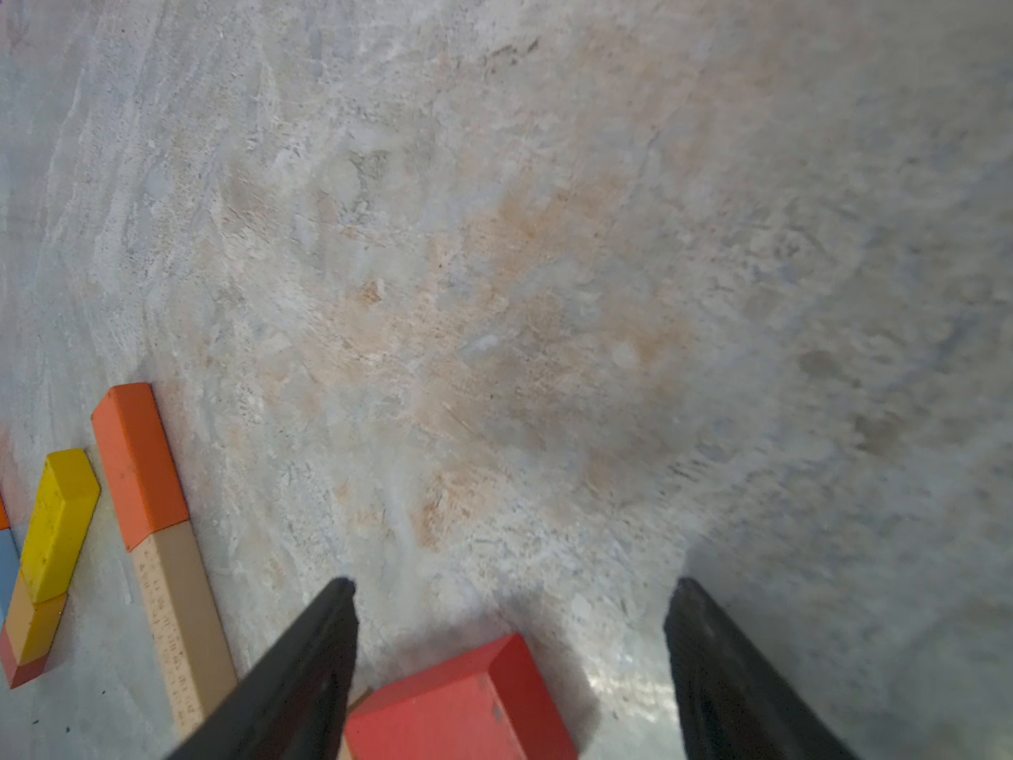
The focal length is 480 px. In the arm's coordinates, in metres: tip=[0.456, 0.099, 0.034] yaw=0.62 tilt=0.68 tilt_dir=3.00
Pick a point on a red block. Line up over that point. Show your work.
Red block: pixel (473, 708)
Where the gripper would land: (562, 564)
Offset right in the picture ≈ -0.016 m
Offset up in the picture ≈ -0.030 m
Picture right, in the arm's axes = (cos(yaw), sin(yaw)) = (cos(0.62), sin(0.62)) = (0.814, 0.581)
Picture up, in the arm's axes = (-sin(yaw), cos(yaw)) = (-0.581, 0.814)
Move = offset right × picture right + offset up × picture up = -0.016 × (0.814, 0.581) + (-0.030) × (-0.581, 0.814) = (0.004, -0.034) m
Target = tip + move = (0.456, 0.099) + (0.004, -0.034) = (0.460, 0.065) m
Distance to move = √(0.004² + (-0.034)²) = 0.034 m
Lined up before moving (within 0.02 m)? 0.034 ≥ 0.02, so no
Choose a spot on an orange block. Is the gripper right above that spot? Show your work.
Orange block: pixel (133, 445)
Where the gripper would land: (562, 564)
Offset right in the picture ≈ -0.187 m
Offset up in the picture ≈ 0.006 m
Picture right, in the arm's axes = (cos(yaw), sin(yaw)) = (cos(0.62), sin(0.62)) = (0.814, 0.581)
Picture up, in the arm's axes = (-sin(yaw), cos(yaw)) = (-0.581, 0.814)
Move = offset right × picture right + offset up × picture up = -0.187 × (0.814, 0.581) + 0.006 × (-0.581, 0.814) = (-0.156, -0.104) m
Target = tip + move = (0.456, 0.099) + (-0.156, -0.104) = (0.300, -0.005) m
Distance to move = √((-0.156)² + (-0.104)²) = 0.187 m
Lined up (within 0.02 m)? 0.187 ≥ 0.02, so no
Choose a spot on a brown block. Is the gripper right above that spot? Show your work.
Brown block: pixel (194, 663)
Where the gripper would land: (562, 564)
Offset right in the picture ≈ -0.147 m
Offset up in the picture ≈ -0.067 m
Picture right, in the arm's axes = (cos(yaw), sin(yaw)) = (cos(0.62), sin(0.62)) = (0.814, 0.581)
Picture up, in the arm's axes = (-sin(yaw), cos(yaw)) = (-0.581, 0.814)
Move = offset right × picture right + offset up × picture up = -0.147 × (0.814, 0.581) + (-0.067) × (-0.581, 0.814) = (-0.081, -0.140) m
Target = tip + move = (0.456, 0.099) + (-0.081, -0.140) = (0.375, -0.041) m
Distance to move = √((-0.081)² + (-0.140)²) = 0.162 m
Lined up (within 0.02 m)? 0.162 ≥ 0.02, so no
